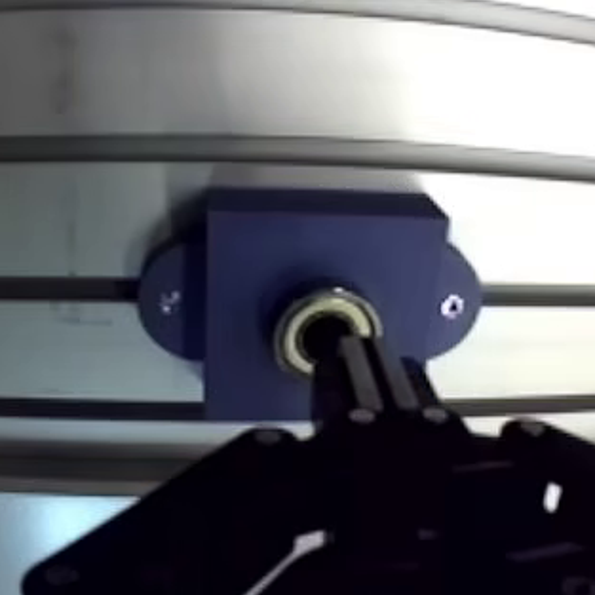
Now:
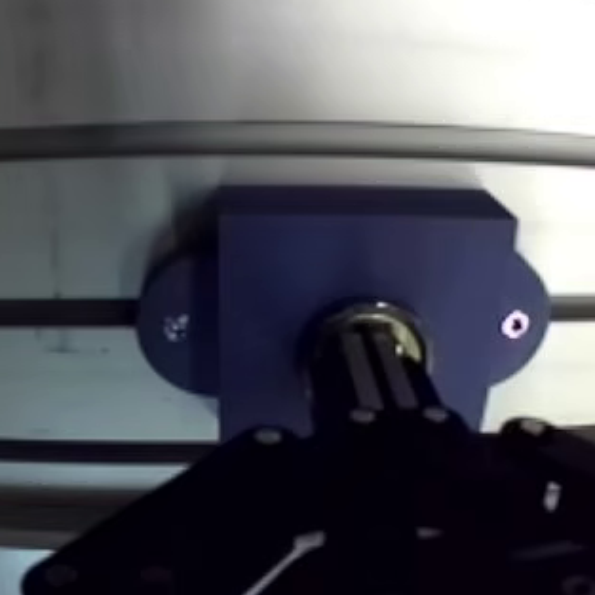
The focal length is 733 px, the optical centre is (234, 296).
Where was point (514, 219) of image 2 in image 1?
[448, 219]
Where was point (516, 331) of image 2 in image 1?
[452, 312]
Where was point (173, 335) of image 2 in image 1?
[167, 309]
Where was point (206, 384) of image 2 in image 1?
[194, 351]
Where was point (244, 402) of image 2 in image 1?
[224, 367]
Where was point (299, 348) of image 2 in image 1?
[271, 322]
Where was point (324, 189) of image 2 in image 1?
[294, 192]
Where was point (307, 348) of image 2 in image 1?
[277, 322]
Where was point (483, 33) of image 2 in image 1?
[431, 66]
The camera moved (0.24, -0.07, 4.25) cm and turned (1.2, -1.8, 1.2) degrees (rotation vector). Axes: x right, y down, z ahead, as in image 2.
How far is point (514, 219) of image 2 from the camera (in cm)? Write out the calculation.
In image 1: (448, 219)
Lens distortion: too large to triangulate
Depth by eye ≈ 17.2 cm
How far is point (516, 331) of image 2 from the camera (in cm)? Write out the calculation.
In image 1: (452, 312)
Lens distortion: too large to triangulate
Depth by eye ≈ 20.0 cm
